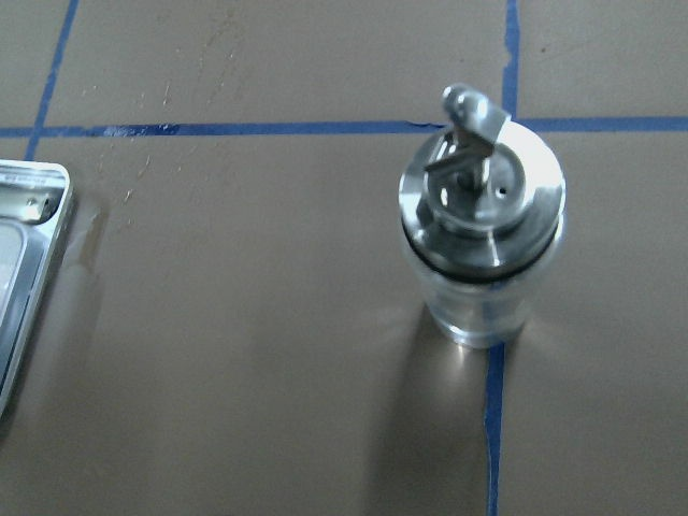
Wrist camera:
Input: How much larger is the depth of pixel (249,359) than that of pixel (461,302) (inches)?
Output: 5.8
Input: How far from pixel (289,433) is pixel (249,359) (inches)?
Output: 2.2
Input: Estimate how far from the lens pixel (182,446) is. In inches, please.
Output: 12.9
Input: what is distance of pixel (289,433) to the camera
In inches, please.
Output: 12.4
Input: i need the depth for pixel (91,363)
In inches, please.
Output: 14.2
